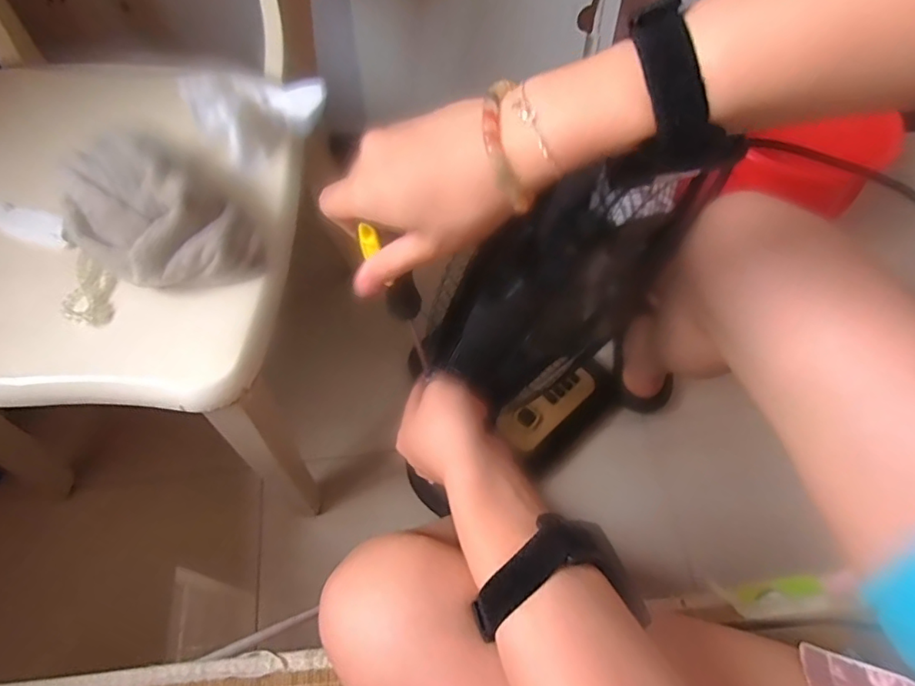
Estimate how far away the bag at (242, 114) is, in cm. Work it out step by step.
Endpoints: (179, 94), (326, 94)
Real span ~ 13.9 cm
Apparent span = 326 - 179 = 147 px
Focal length ~ 560 px
Distance from the camera = focal length * real span / apparent span = 560 * 13.9 / 147 = 53.0 cm
